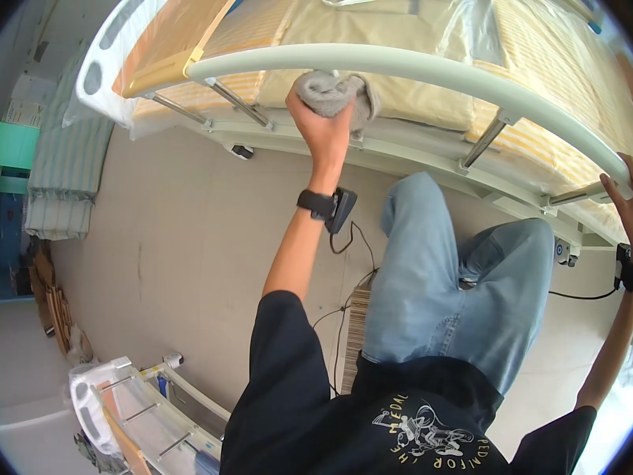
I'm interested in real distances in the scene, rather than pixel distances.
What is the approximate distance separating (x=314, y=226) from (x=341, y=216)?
0.188 ft

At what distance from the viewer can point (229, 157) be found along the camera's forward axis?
1.159 m

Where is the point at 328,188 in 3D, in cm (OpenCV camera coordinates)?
(1.7, -6.6, 32.3)

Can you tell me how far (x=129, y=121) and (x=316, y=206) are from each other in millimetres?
1034

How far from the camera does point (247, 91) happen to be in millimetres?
510

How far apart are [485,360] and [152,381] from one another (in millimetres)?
1545

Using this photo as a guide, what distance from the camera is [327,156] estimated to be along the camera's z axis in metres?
0.307

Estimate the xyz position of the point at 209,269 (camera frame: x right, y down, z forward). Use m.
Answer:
(-0.601, 0.182, 1.265)

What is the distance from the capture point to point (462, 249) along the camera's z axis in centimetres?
77.3

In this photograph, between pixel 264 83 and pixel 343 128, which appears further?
pixel 264 83

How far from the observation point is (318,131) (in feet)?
0.985

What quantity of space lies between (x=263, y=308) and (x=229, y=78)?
58.8 centimetres

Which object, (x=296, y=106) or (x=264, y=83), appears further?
(x=264, y=83)

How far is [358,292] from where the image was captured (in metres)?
0.563

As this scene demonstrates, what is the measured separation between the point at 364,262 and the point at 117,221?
206.1cm

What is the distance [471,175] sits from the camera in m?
0.485

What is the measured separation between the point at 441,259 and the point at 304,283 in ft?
0.842

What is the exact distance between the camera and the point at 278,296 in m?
0.317

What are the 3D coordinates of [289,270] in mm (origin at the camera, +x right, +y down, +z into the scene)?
(-37, 44, 325)

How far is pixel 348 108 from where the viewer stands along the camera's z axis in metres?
0.294
